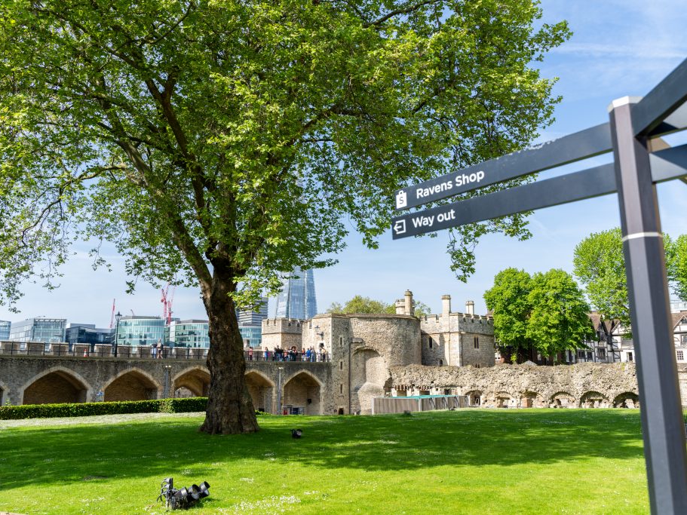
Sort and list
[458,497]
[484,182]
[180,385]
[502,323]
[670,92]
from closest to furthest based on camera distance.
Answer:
[670,92] < [484,182] < [458,497] < [180,385] < [502,323]

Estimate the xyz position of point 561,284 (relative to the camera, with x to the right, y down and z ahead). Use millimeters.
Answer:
(20935, 2611, 55769)

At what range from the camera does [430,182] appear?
508cm

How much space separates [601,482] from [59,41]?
15564 millimetres

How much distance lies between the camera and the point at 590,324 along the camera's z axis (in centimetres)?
5737

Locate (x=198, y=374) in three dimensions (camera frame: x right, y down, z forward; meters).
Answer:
(-11.96, 9.65, 47.59)

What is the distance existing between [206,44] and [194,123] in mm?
2376

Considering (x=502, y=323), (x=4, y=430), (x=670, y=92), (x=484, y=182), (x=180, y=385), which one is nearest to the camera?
(x=670, y=92)

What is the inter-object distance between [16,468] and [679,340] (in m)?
70.6

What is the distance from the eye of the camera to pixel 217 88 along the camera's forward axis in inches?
579

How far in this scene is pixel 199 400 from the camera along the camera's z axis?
34.6 metres

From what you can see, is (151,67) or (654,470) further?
(151,67)

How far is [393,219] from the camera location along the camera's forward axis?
18.2 feet

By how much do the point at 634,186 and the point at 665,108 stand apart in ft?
1.66

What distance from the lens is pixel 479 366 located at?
58.8 meters

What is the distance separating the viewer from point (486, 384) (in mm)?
45691

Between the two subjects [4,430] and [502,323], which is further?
[502,323]

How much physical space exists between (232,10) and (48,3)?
4.50 meters

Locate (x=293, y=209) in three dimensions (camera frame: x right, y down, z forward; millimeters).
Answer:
(-1378, -1334, 15970)

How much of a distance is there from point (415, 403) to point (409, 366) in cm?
1485

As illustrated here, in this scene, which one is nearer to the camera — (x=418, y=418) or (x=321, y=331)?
(x=418, y=418)

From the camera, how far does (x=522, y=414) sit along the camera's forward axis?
28.1m

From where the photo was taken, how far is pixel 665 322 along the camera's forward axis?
3.52 metres
